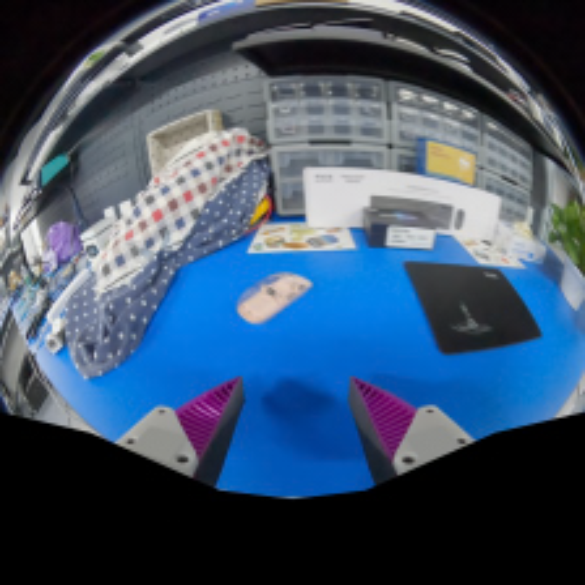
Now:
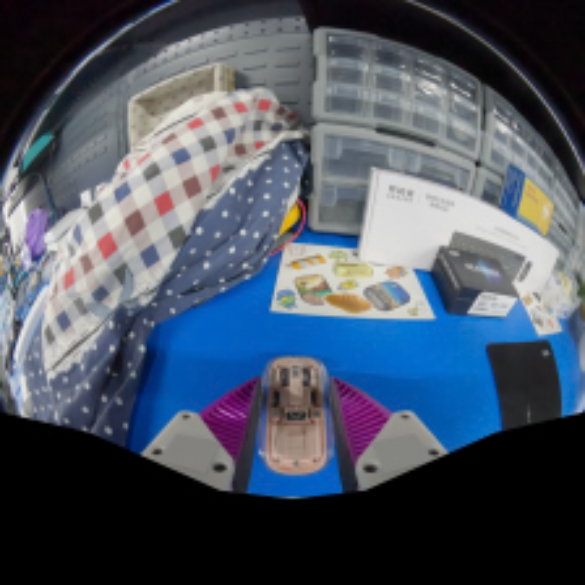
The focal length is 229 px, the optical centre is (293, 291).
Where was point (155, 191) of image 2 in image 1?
[183, 190]
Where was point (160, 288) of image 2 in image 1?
[184, 242]
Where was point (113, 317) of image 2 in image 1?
[156, 254]
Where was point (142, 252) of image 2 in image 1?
[176, 220]
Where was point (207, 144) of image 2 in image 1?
[209, 166]
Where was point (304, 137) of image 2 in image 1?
[266, 156]
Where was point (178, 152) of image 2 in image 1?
[194, 170]
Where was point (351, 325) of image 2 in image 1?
[294, 254]
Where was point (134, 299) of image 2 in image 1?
[169, 246]
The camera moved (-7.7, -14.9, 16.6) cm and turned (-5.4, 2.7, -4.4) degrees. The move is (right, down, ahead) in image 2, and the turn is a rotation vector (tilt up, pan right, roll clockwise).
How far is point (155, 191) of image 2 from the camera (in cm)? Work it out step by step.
Same point in image 1: (183, 190)
Lens distortion: too large to triangulate
Estimated depth ≈ 18.1 cm
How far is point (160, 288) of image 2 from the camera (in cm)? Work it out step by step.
Same point in image 1: (184, 242)
Lens distortion: too large to triangulate
Estimated depth ≈ 22.5 cm
